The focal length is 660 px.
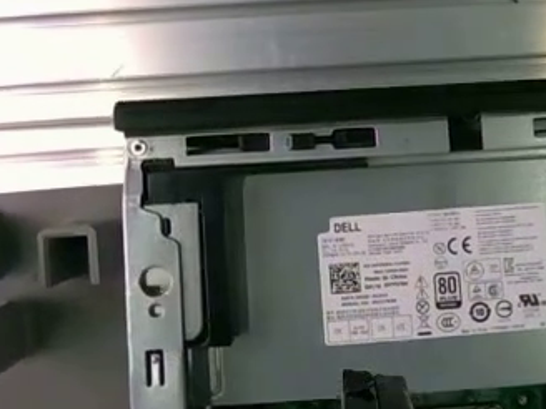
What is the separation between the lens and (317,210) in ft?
0.719

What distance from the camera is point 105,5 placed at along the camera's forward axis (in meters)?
0.380

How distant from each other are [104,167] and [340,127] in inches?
8.39

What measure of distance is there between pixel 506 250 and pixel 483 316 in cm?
2.3

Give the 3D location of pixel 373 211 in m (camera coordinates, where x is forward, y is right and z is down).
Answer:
(0.218, 0.034, 0.002)

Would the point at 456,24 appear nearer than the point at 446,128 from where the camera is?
No

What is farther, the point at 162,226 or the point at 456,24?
the point at 456,24

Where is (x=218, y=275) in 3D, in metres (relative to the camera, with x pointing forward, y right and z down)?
(0.212, -0.016, 0.022)

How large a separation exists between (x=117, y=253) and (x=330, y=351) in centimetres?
19.0

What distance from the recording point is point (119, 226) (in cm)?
38.0

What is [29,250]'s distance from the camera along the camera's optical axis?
386 millimetres

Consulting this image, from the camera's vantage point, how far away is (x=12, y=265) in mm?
386

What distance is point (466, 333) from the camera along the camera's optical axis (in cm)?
21.9

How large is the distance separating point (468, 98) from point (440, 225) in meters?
0.043

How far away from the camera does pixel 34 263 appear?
38.6 centimetres

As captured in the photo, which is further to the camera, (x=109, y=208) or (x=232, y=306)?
(x=109, y=208)

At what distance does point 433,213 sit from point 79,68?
24.8cm

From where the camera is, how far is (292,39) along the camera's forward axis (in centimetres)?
37.3

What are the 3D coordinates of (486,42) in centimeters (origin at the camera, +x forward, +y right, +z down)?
(36.5, 12.4, -9.4)

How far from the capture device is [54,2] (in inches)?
15.03

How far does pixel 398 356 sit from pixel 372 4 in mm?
223
